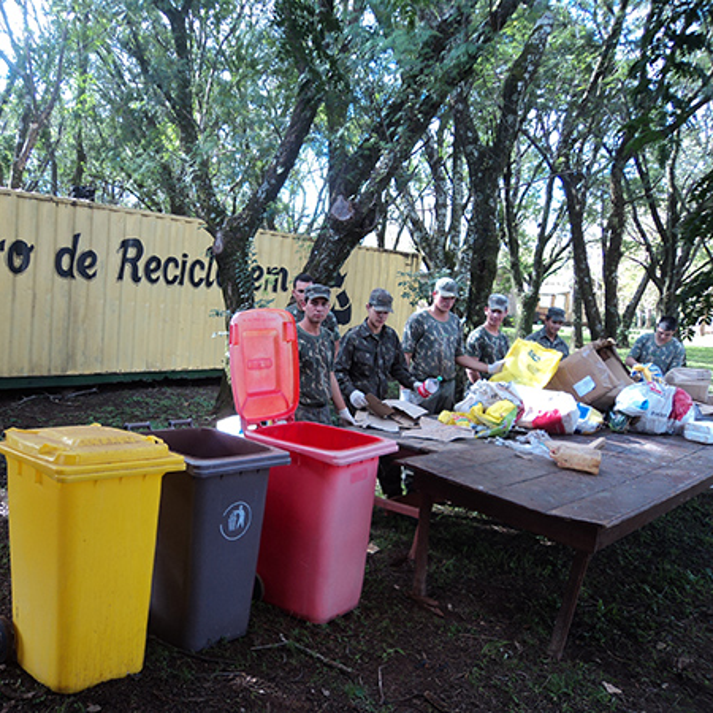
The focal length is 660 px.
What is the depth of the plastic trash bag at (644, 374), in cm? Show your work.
Opposite edges: (630, 371), (663, 374)
Real span ≈ 32.2 cm
Span in the image = sqrt((663 - 630)^2 + (374 - 371)^2) = 33 px
Depth = focal length * real span / span in the image = 660 * 32.2 / 33 = 644.0 cm
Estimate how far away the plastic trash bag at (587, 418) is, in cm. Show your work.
Opposite edges: (581, 402), (581, 434)
Real span ≈ 24.5 cm
Span in the image = 434 - 402 = 32 px
Depth = focal length * real span / span in the image = 660 * 24.5 / 32 = 505.3 cm
